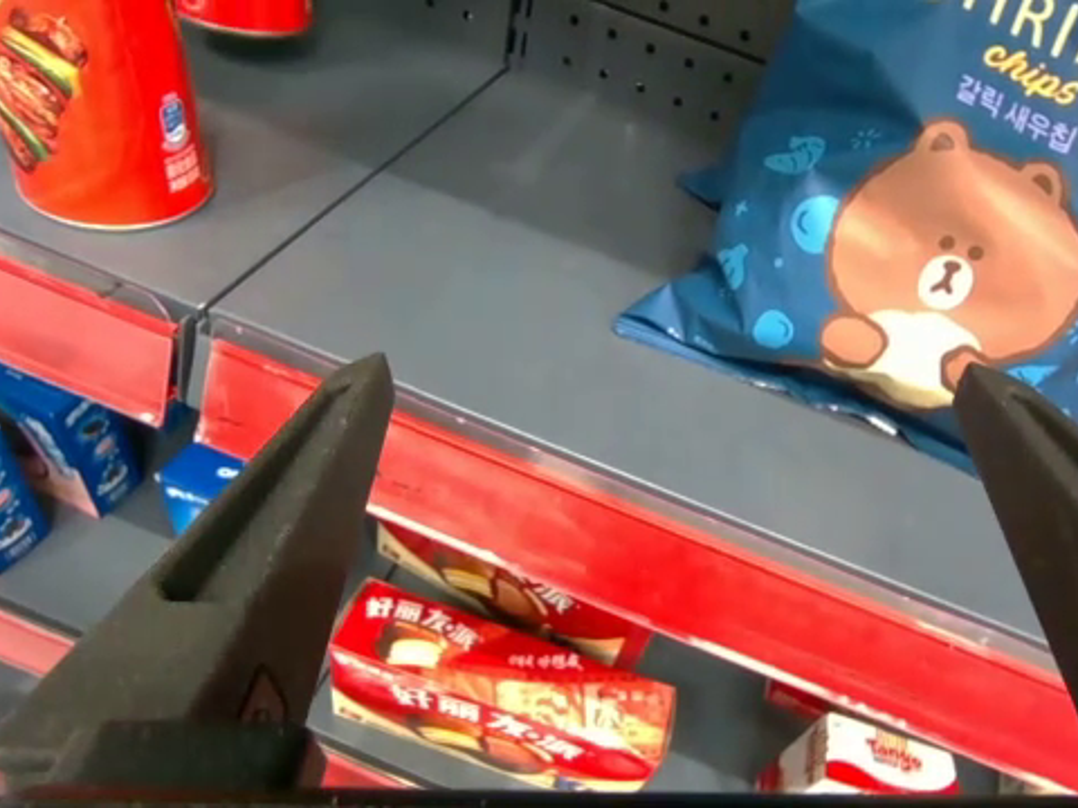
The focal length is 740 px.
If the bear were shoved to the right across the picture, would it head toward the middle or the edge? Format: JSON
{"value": "the edge"}

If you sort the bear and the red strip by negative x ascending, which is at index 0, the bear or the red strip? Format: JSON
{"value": "the bear"}

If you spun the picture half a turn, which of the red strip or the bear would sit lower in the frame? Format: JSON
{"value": "the bear"}

